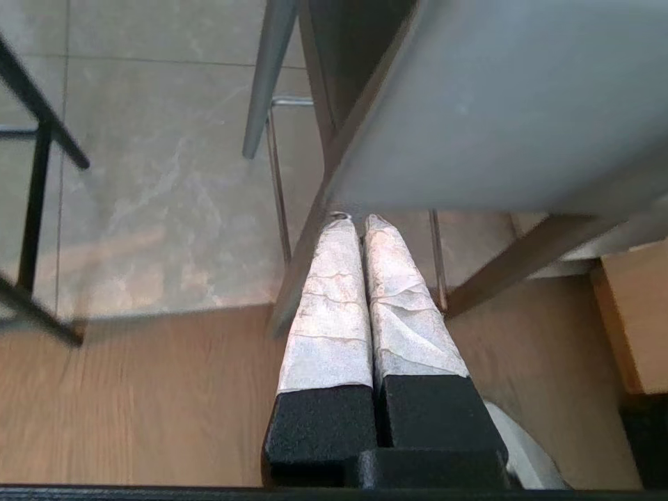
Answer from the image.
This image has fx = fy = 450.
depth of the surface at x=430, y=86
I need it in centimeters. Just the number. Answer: 28.3
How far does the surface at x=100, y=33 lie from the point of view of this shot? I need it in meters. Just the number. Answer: 1.056
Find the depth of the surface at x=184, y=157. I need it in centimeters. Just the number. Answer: 99.6
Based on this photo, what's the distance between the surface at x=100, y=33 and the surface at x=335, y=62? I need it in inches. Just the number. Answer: 35.4
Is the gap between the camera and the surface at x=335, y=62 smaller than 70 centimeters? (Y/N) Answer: Y
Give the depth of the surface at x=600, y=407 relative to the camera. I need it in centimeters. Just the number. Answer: 105.5
